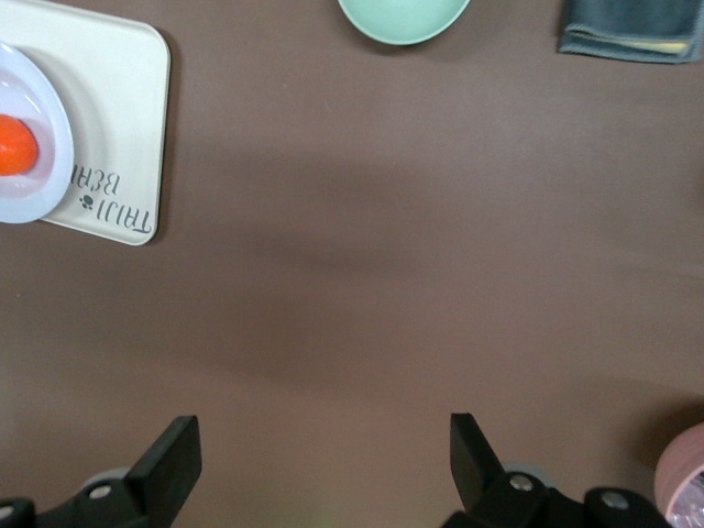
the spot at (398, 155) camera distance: 47.4 cm
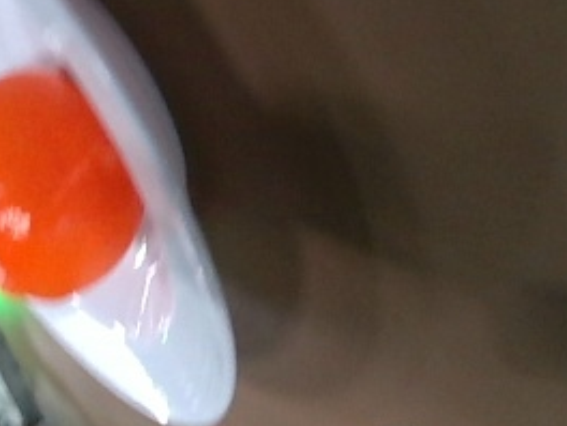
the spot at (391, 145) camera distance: 17.8 cm
